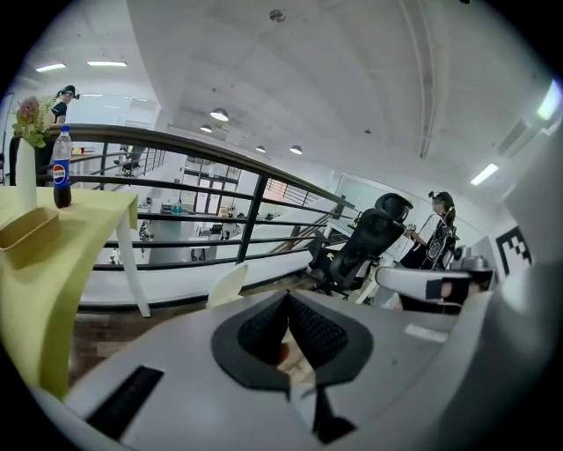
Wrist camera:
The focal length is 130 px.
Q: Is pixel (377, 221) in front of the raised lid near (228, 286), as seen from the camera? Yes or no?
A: no
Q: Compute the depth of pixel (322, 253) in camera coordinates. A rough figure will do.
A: Around 1.2 meters.
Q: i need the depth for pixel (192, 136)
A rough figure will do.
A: Roughly 5.1 meters from the viewpoint.
